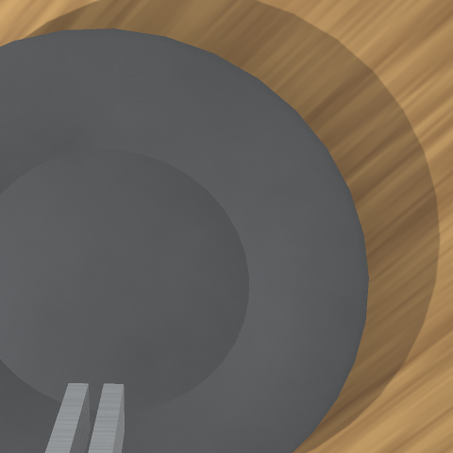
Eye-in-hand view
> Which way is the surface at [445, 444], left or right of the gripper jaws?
Right, I think.
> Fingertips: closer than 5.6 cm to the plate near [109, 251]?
No
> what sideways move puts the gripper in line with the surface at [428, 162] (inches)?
Approximately 4.8 in to the right.
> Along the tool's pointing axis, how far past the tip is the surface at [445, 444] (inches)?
Close to 3.2 in.
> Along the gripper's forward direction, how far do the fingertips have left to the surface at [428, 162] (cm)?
I'd say 8.2 cm.
